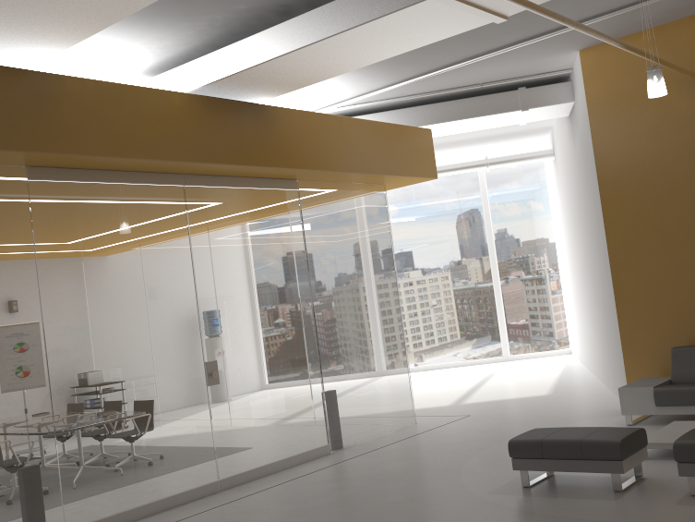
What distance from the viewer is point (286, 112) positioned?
30.0 ft

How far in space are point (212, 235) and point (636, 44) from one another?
18.0 ft

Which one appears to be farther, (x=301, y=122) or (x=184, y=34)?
(x=301, y=122)

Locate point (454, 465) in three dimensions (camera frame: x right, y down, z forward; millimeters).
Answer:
(1068, 2034, 8135)

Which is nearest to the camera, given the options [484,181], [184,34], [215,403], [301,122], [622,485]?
[622,485]

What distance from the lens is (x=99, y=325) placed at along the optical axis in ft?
25.0

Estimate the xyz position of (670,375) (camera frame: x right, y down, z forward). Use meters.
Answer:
(3.84, 1.36, 9.62)

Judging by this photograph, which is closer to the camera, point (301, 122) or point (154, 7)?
point (154, 7)

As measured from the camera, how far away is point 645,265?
9751 millimetres

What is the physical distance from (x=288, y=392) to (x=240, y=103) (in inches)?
128

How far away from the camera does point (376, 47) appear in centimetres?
751

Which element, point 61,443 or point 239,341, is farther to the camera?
point 239,341

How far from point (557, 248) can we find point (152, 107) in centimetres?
1214

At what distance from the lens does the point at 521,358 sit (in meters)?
18.0

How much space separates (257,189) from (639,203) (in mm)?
4557

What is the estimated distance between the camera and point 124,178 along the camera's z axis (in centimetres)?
801

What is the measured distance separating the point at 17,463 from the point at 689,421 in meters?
6.19

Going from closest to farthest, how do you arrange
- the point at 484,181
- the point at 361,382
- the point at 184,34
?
the point at 184,34 → the point at 361,382 → the point at 484,181

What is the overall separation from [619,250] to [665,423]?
222 cm

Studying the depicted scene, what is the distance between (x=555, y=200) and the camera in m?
16.8

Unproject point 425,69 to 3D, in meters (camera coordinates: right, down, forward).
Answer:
(0.98, -2.39, 10.21)

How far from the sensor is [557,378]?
45.7 ft

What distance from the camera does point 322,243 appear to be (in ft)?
33.0
